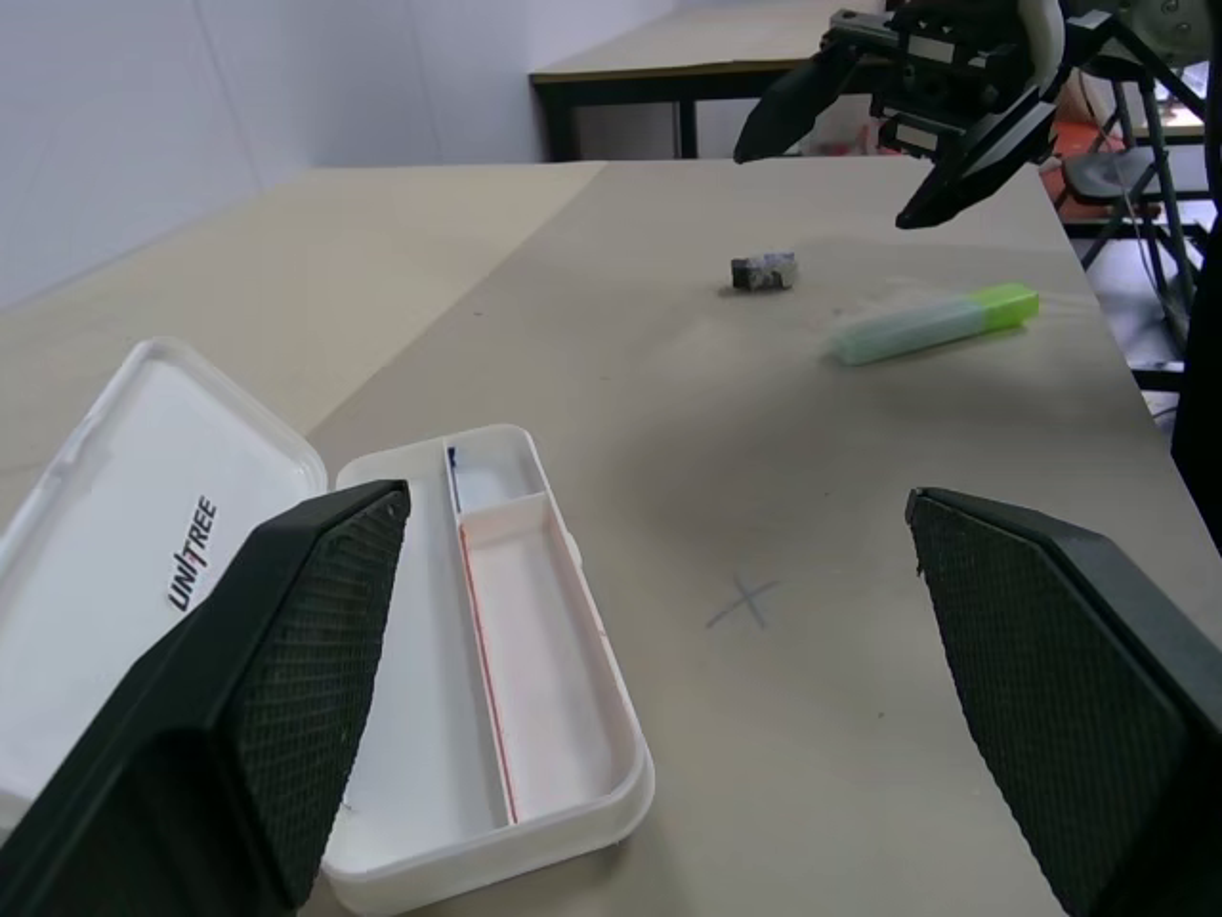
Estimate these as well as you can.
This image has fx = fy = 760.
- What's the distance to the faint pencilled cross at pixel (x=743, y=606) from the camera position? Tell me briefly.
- The camera is separated from the faint pencilled cross at pixel (x=743, y=606) by 250 mm.
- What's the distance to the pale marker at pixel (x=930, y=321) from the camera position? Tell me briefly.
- The camera is separated from the pale marker at pixel (x=930, y=321) by 384 mm.
